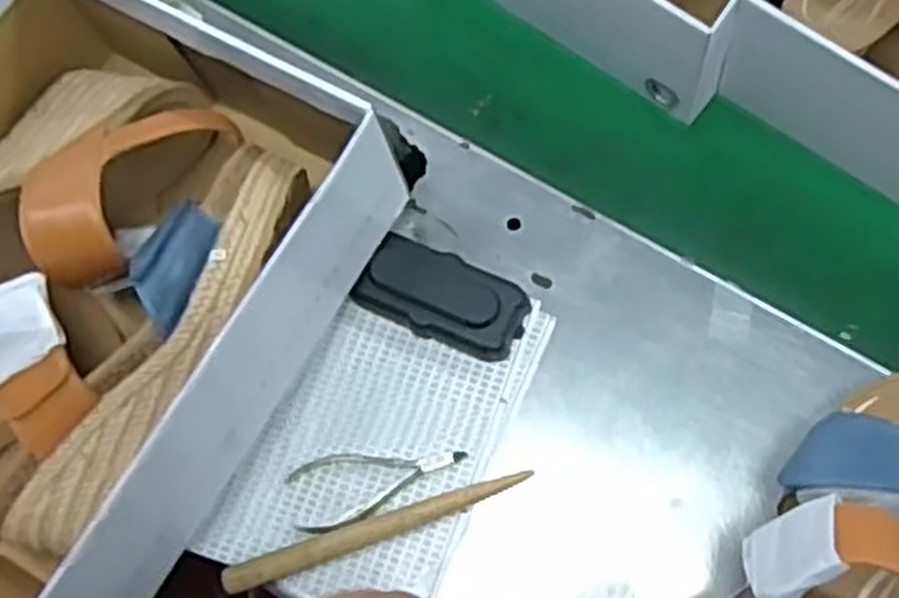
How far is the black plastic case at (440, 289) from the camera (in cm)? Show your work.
Endpoints: (368, 262), (521, 336)
Physical size ≈ 10.4 cm
Apparent size = sqrt((521 - 368)^2 + (336 - 262)^2) = 170 px
Focal length ≈ 900 px
Depth = focal length * physical size / apparent size = 900 * 10.4 / 170 = 55.1 cm
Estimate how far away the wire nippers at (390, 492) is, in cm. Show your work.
Endpoints: (296, 527), (467, 455)
Physical size ≈ 10.7 cm
Apparent size = sqrt((467 - 296)^2 + (527 - 455)^2) = 186 px
Depth = focal length * physical size / apparent size = 900 * 10.7 / 186 = 51.8 cm
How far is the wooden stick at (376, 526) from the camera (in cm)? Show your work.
Endpoints: (222, 585), (532, 472)
Physical size ≈ 18.7 cm
Apparent size = sqrt((532 - 222)^2 + (585 - 472)^2) = 330 px
Depth = focal length * physical size / apparent size = 900 * 18.7 / 330 = 51.0 cm
